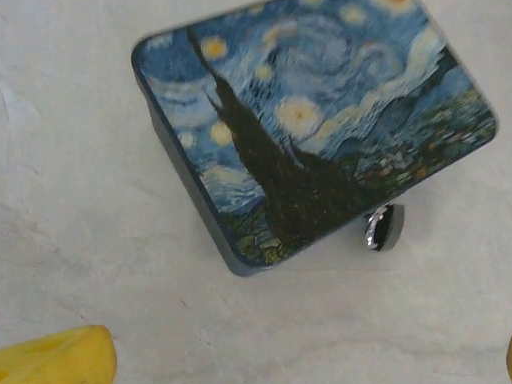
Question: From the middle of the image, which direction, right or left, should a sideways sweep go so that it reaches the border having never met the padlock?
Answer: Left

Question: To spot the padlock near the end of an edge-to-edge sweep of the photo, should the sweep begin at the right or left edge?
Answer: Left

